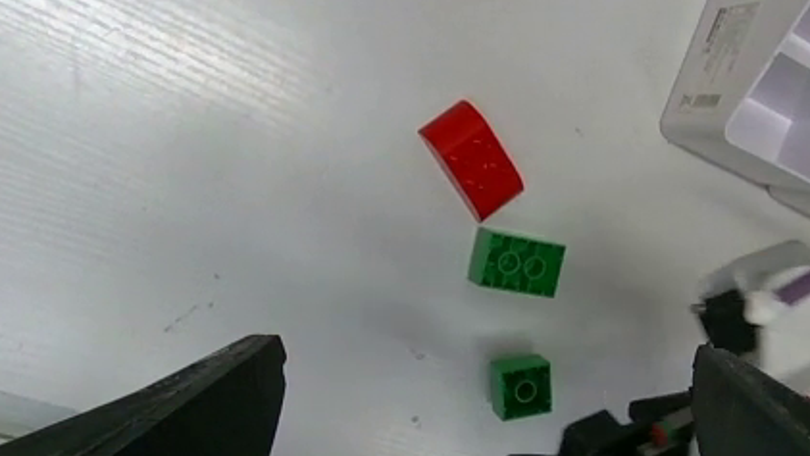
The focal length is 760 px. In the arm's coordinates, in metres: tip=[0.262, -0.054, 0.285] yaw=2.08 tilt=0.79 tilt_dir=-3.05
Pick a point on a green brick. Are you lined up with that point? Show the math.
Green brick: at (506, 262)
Going straight down, the gripper lands at: (307, 222)
Gap right in the picture: about 0.105 m
Gap up in the picture: about -0.025 m
Picture right, in the arm's axes = (cos(yaw), sin(yaw)) = (cos(2.08), sin(2.08)) = (-0.487, 0.873)
Picture up, in the arm's axes = (-sin(yaw), cos(yaw)) = (-0.873, -0.487)
Move = gap right * picture right + gap up * picture up = 0.105 * (-0.487, 0.873) + (-0.025) * (-0.873, -0.487) = (-0.029, 0.104) m
Target = tip + move = (0.262, -0.054) + (-0.029, 0.104) = (0.233, 0.050) m
Length of the move = sqrt((-0.029)^2 + 0.104^2) = 0.108 m
Lined up (within 0.02 m)? 0.108 >= 0.02, so no
